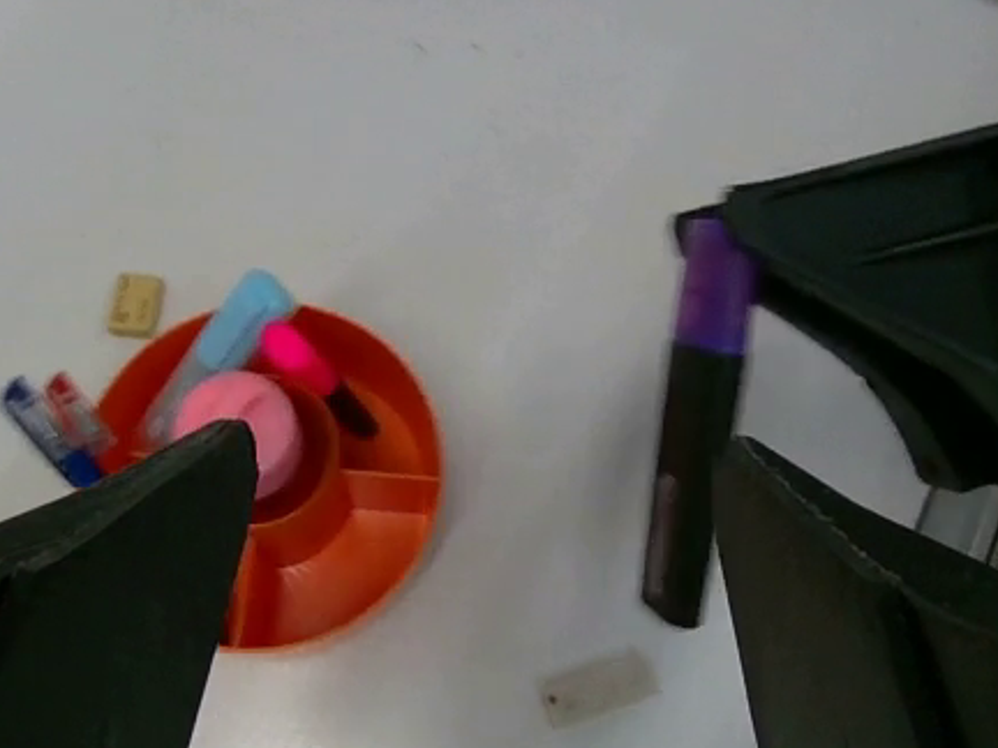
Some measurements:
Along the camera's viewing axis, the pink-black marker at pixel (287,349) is 35.4 centimetres out.
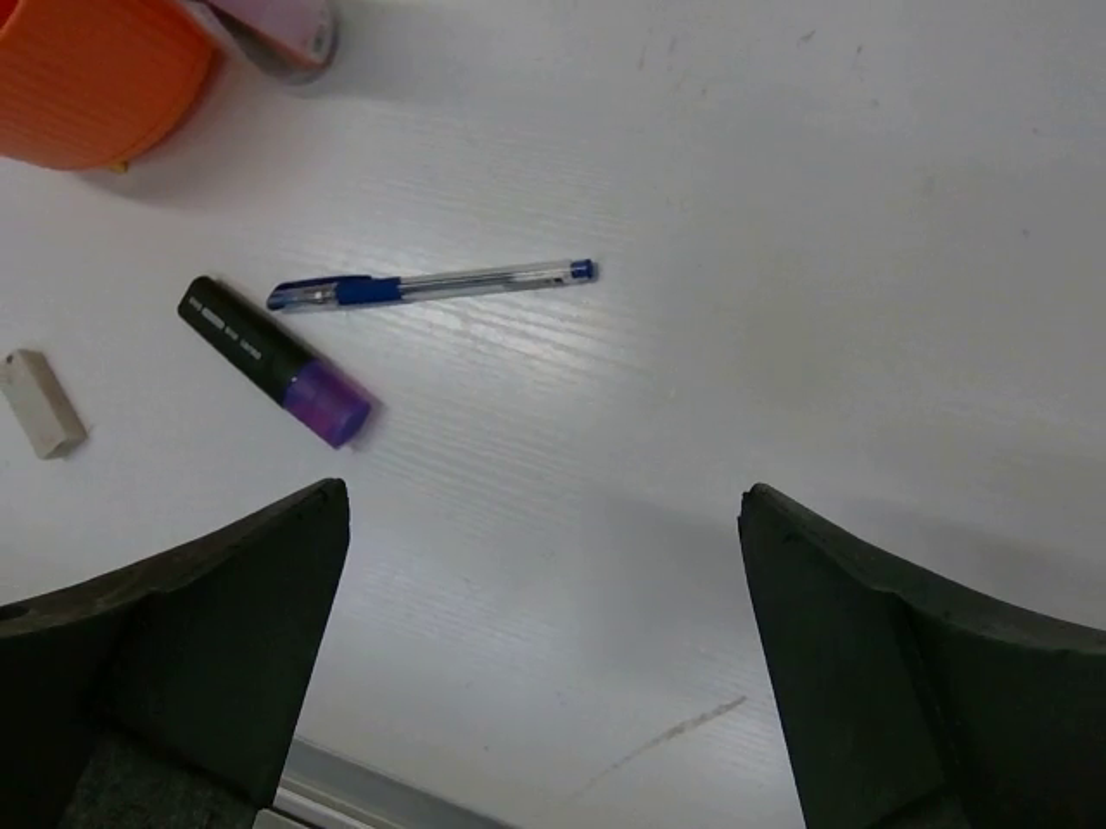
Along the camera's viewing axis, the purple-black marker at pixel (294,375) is 29.2 centimetres out.
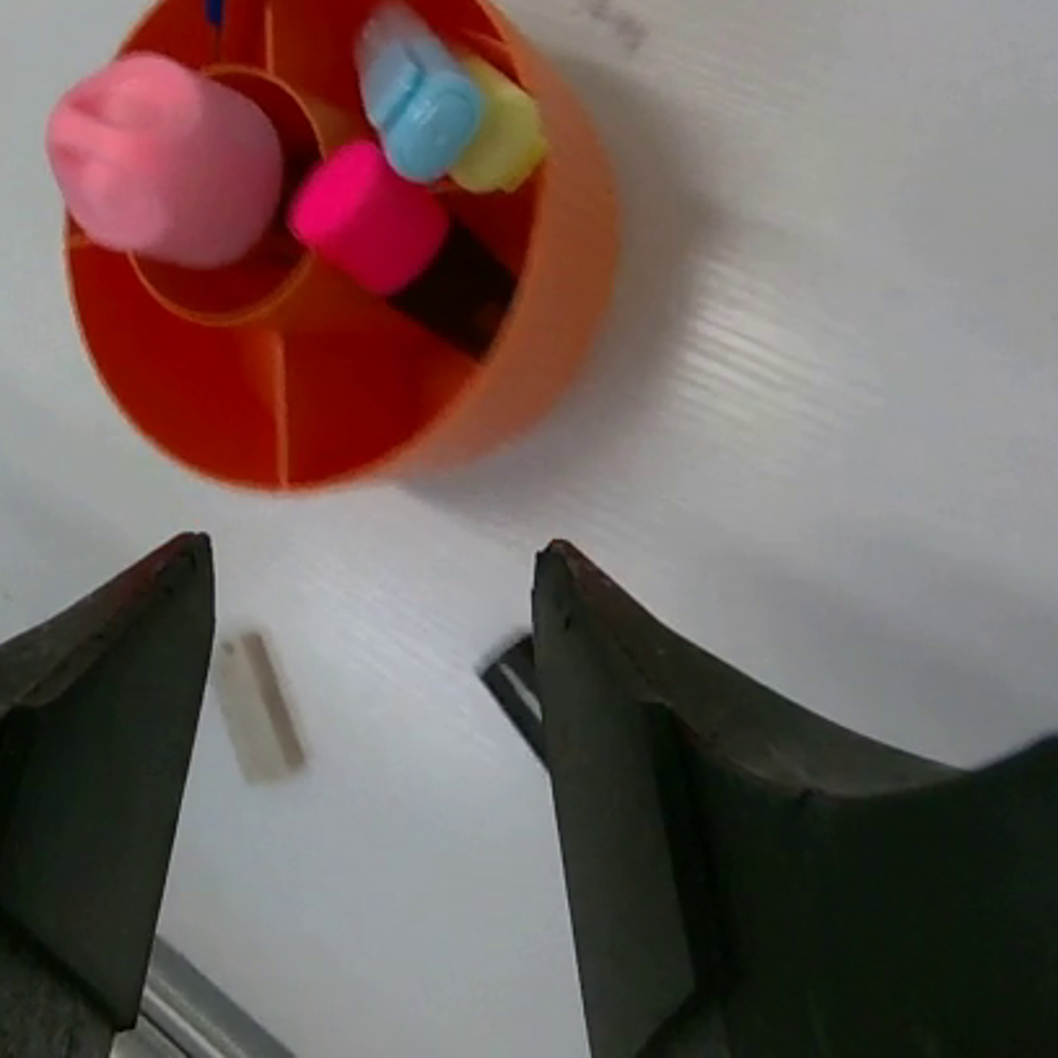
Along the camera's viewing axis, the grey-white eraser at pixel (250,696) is 37.4 centimetres out.
